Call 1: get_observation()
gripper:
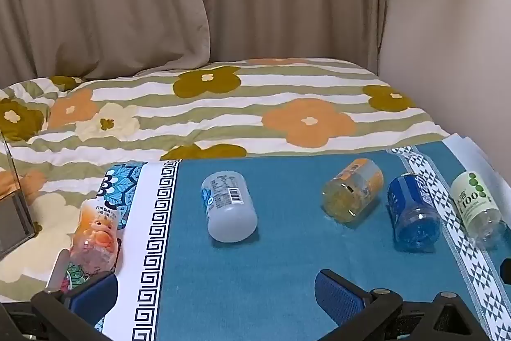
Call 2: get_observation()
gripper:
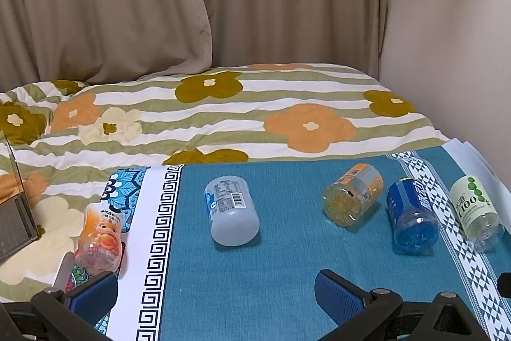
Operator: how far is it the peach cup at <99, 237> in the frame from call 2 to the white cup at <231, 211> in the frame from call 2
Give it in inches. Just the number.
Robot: 6
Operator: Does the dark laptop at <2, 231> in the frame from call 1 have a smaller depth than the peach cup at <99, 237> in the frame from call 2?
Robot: No
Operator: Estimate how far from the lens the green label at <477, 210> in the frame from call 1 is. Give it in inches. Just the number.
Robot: 12
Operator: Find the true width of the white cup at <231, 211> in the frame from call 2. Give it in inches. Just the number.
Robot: 2
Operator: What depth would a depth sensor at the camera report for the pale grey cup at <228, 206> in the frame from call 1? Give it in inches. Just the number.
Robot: 14
